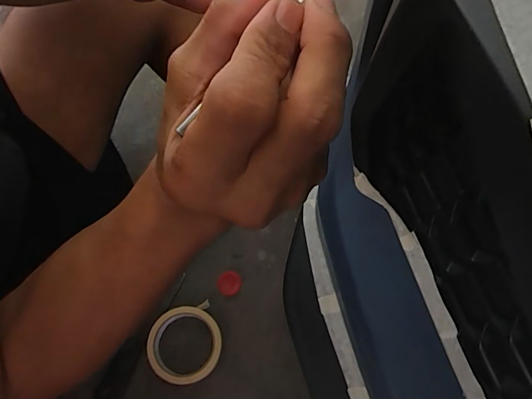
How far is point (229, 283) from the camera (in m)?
0.563
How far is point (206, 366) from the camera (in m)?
0.523
